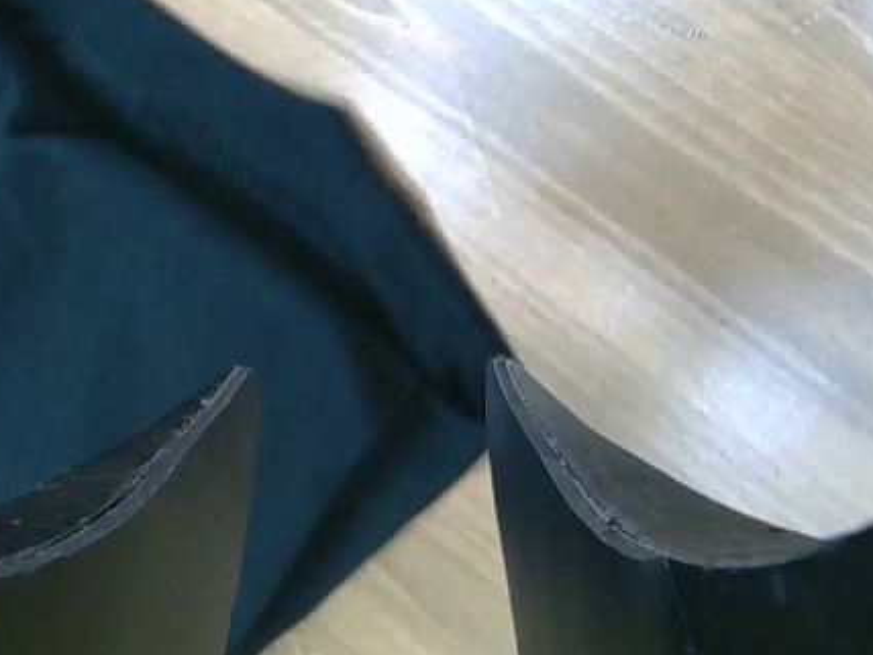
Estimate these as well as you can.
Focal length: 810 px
[INFO] distance, fingertips to the shirt at (47, 249): 15.2 centimetres.
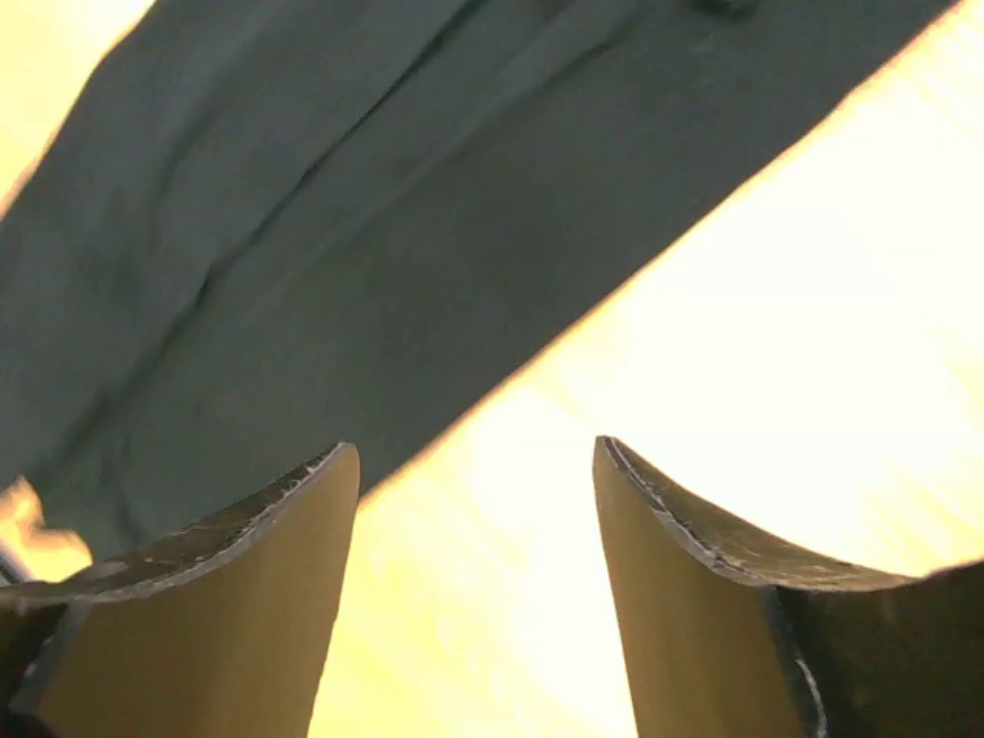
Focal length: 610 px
[INFO] distance, fingertips to the black t-shirt at (354, 246): 18.2 centimetres.
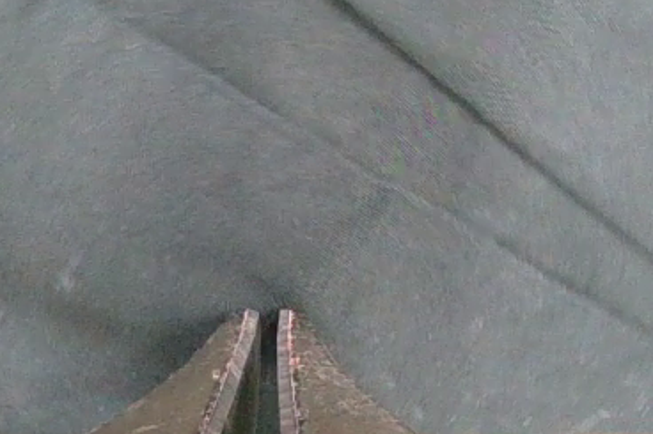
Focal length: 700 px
[INFO] distance, fingertips to the cloth at (291, 61): 5.5 centimetres.
